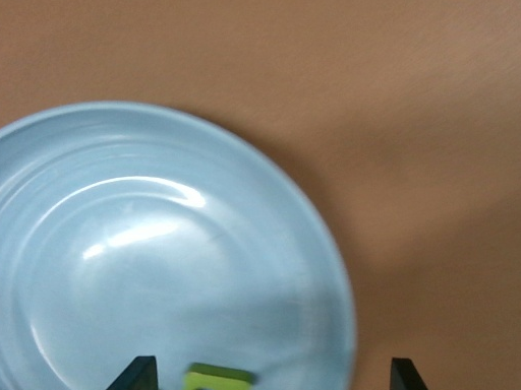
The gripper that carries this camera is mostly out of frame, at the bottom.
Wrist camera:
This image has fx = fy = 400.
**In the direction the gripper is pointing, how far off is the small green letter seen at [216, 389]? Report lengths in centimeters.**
2.5 cm

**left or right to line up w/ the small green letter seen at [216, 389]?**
Left

